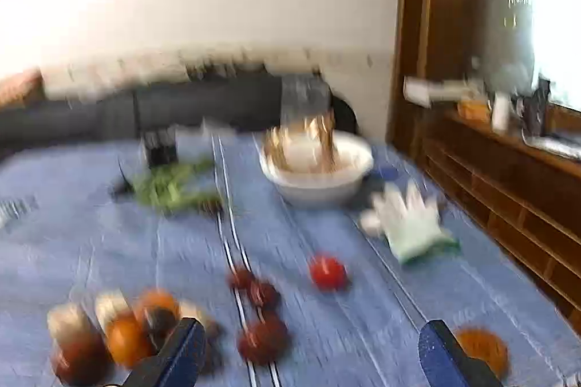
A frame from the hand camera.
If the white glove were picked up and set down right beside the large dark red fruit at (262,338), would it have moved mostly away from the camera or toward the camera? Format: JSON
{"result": "toward the camera"}
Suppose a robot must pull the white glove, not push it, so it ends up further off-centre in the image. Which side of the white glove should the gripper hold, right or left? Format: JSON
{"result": "right"}
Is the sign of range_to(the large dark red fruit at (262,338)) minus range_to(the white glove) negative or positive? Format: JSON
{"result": "negative"}
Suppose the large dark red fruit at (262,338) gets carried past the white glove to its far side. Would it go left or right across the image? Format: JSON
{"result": "right"}
